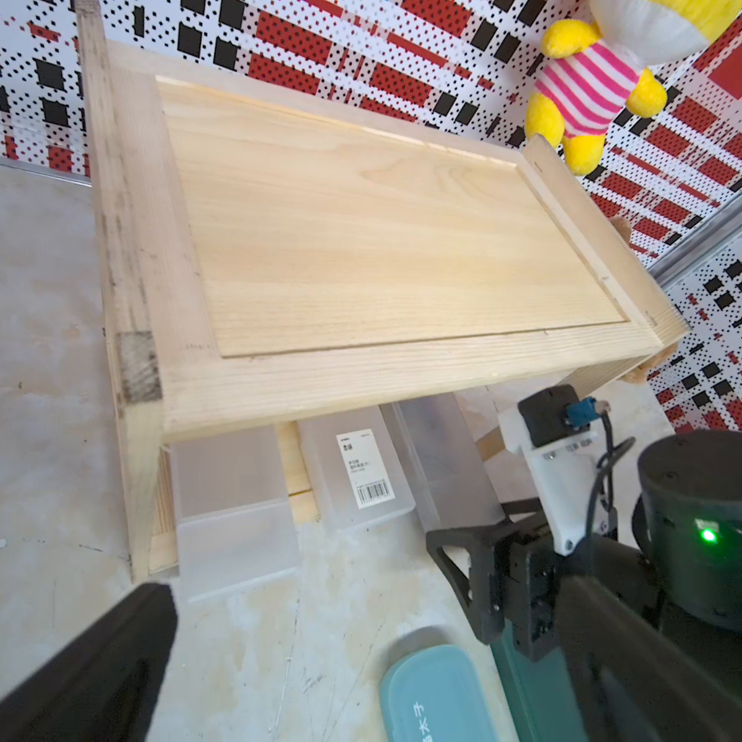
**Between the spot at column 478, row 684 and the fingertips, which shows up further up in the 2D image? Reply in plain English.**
In the 2D image, the fingertips appear further up.

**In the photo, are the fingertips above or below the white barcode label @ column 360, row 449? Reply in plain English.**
In the photo, the fingertips are below the white barcode label @ column 360, row 449.

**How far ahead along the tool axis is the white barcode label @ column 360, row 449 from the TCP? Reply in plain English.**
The approach depth from the fingertips to the white barcode label @ column 360, row 449 is about 20.5 centimetres.

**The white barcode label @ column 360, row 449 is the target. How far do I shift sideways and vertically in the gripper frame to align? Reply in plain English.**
To center the white barcode label @ column 360, row 449 on the tool axis, the gripper moves 0.3 centimetres to the left and 11.7 centimetres down.

